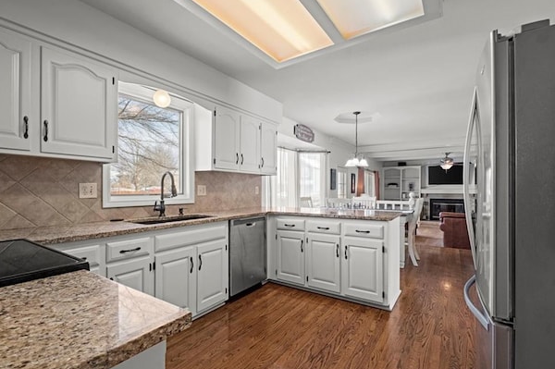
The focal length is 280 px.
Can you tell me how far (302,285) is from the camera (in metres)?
3.01

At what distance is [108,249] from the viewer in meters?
1.79

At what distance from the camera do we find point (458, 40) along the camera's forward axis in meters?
2.37

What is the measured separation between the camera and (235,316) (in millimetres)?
2429

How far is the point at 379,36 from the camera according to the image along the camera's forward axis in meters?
2.20

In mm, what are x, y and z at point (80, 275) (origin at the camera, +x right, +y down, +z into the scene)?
(-642, 297, 919)

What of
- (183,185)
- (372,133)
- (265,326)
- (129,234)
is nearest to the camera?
(129,234)

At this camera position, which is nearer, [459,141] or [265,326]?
[265,326]

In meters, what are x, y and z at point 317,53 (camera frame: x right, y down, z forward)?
(0.35, -1.15, 2.46)

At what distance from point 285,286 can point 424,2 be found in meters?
2.80

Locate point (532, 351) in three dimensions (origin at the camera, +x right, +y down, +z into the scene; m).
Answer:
(0.89, 0.58, 0.96)

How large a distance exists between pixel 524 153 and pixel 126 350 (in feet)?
4.33

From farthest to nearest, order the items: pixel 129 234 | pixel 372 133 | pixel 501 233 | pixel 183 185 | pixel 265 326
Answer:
pixel 372 133 > pixel 183 185 > pixel 265 326 > pixel 129 234 > pixel 501 233

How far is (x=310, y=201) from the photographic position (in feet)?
16.2

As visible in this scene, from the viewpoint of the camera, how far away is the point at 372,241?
2.59m

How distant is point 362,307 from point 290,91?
8.70 feet

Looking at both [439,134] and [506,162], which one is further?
[439,134]

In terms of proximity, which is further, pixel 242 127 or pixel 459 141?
pixel 459 141

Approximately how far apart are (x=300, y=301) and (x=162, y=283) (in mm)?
1334

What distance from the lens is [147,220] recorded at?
247 cm

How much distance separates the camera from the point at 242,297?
9.33 ft

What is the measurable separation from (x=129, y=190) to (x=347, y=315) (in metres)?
2.27

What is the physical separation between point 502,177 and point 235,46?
7.55ft
